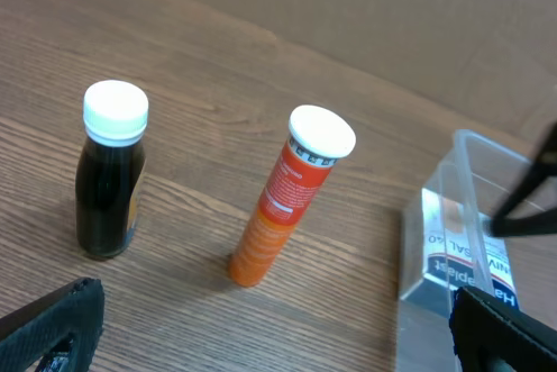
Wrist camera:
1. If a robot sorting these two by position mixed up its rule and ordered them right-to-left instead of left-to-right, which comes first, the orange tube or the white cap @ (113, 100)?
the orange tube
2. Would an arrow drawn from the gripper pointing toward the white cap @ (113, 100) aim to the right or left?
left
